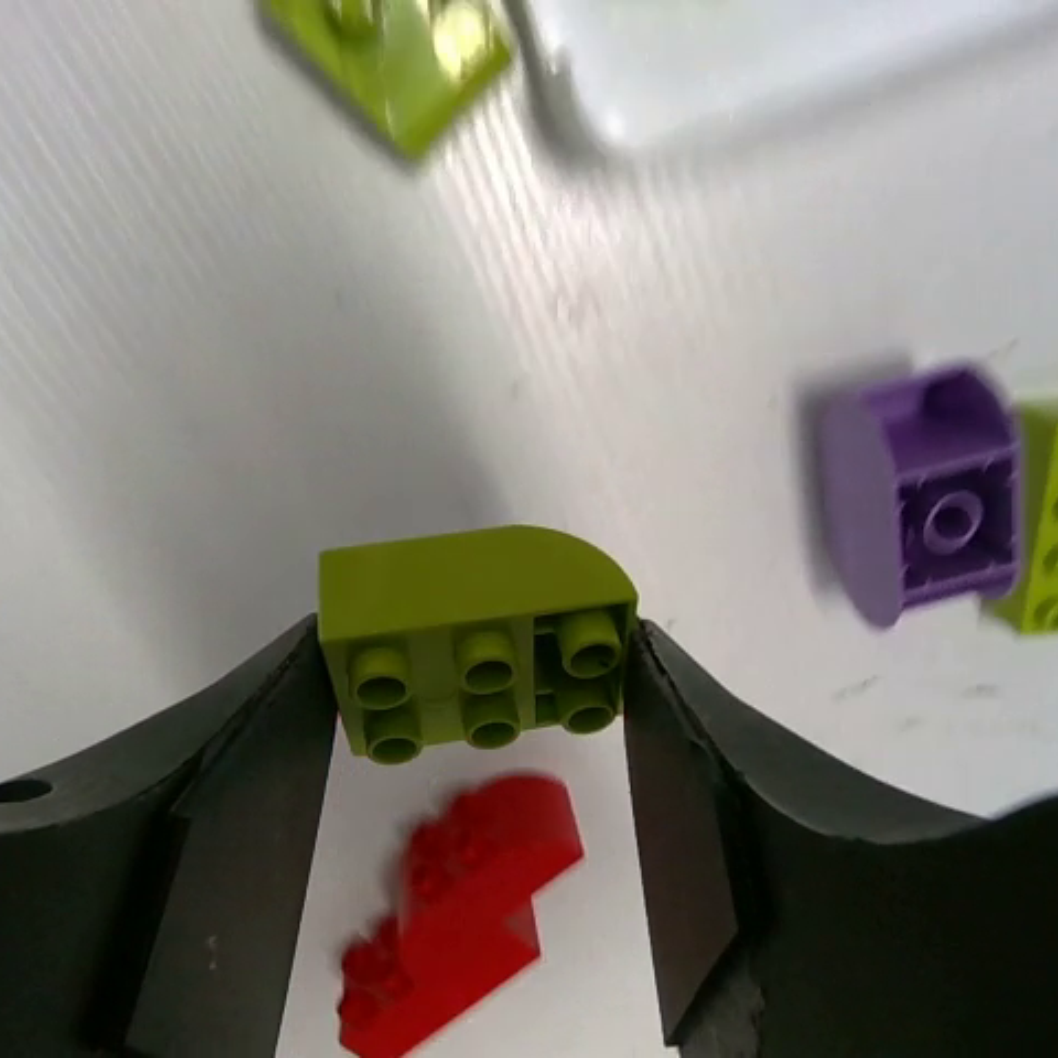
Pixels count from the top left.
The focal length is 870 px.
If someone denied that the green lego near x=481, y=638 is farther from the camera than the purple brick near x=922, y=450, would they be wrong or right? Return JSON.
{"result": "right"}
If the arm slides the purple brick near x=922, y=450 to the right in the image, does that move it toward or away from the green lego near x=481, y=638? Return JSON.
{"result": "away from"}
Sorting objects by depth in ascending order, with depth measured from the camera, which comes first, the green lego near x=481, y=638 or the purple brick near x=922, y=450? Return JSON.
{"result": "the green lego"}
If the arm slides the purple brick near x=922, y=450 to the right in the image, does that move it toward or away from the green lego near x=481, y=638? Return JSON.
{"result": "away from"}
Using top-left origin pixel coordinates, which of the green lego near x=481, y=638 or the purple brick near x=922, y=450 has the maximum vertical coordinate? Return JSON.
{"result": "the green lego"}
